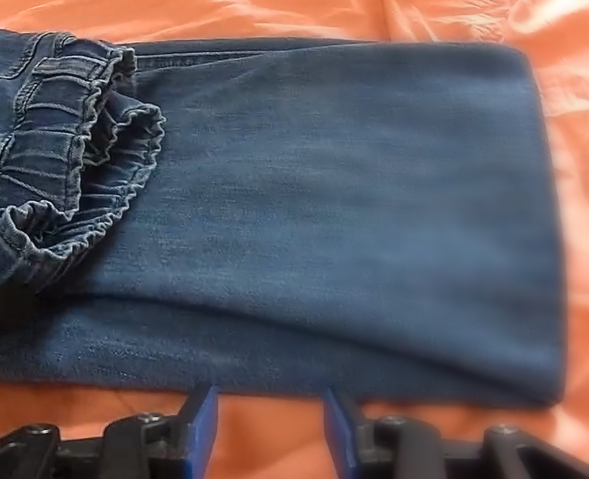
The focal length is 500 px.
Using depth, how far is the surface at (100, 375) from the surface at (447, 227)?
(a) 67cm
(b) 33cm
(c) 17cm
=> c
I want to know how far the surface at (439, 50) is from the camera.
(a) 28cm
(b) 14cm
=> a
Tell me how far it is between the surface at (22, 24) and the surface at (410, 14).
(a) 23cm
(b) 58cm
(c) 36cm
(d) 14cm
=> c
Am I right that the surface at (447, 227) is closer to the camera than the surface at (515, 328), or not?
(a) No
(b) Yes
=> a
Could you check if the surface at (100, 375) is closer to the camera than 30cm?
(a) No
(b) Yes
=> b
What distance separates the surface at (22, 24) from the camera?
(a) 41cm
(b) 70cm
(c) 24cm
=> a
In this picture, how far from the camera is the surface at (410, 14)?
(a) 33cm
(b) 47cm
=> a
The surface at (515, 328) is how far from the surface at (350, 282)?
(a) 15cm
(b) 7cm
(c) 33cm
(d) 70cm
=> b
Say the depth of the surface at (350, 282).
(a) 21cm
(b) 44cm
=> a
